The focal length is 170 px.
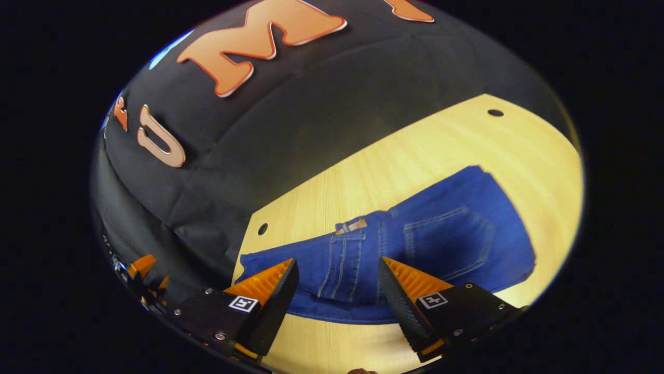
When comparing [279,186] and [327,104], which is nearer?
[327,104]

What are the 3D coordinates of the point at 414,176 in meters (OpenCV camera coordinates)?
(0.168, -0.033, 0.315)

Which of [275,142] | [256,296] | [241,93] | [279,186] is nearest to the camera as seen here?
[256,296]

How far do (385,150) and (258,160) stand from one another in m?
0.333

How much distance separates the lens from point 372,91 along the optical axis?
31.3 centimetres

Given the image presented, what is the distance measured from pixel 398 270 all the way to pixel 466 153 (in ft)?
1.037

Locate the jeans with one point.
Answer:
(441, 239)

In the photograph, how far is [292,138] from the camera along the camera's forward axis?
37.3 centimetres

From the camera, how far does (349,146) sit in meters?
0.427

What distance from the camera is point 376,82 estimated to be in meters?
0.296

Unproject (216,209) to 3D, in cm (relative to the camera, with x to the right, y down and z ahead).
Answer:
(-42.9, 7.5, 50.0)

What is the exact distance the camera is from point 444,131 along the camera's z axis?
0.328 meters

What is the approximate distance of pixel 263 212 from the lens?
0.565 metres

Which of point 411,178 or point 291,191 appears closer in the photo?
point 411,178

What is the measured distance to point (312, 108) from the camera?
0.325 meters

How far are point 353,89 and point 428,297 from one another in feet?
1.317

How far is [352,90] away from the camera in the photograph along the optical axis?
304mm

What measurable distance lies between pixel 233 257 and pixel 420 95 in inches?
41.25
